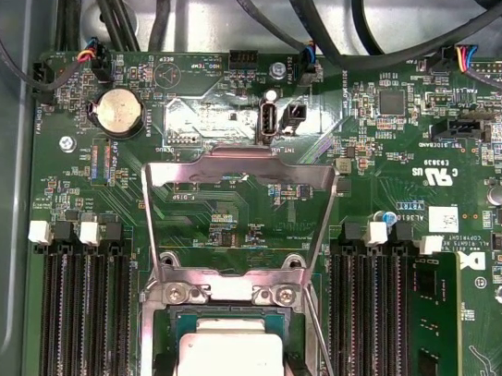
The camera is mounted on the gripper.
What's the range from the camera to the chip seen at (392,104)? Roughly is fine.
Seen from the camera, the chip seen at (392,104) lies at a depth of 16 cm.
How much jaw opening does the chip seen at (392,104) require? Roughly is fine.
The chip seen at (392,104) has a width of 1 cm.
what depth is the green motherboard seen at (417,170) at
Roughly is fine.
The distance between the lens and the green motherboard seen at (417,170) is 16 cm.
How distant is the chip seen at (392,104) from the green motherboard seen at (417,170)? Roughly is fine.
Taking depth into account, the green motherboard seen at (417,170) and the chip seen at (392,104) are 3 cm apart.
